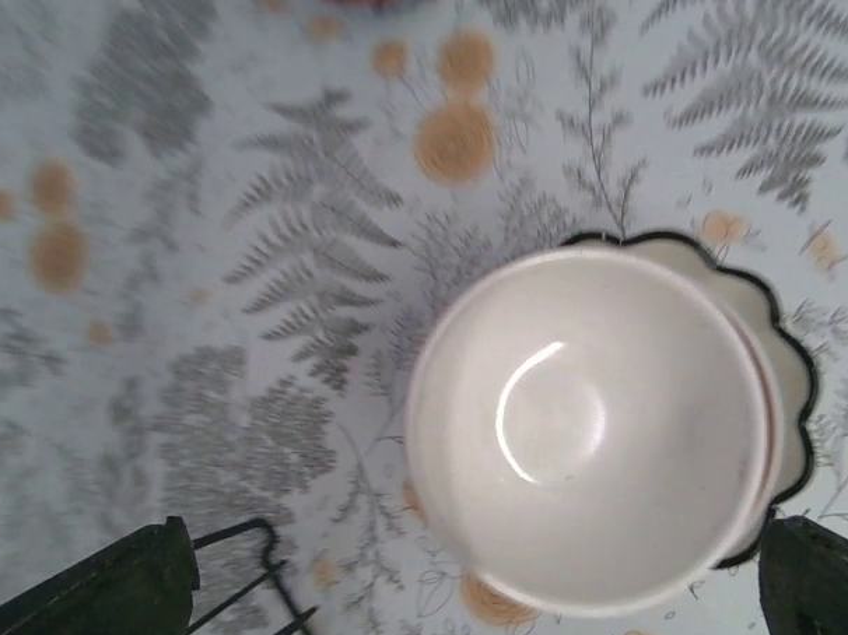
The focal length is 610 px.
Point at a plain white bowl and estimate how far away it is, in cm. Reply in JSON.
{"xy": [588, 418], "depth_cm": 24.2}
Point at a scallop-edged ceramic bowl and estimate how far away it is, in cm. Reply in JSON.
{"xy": [666, 248], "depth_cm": 23.3}
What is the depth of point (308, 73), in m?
0.32
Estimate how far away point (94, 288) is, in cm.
34.0
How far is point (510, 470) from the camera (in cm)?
23.5
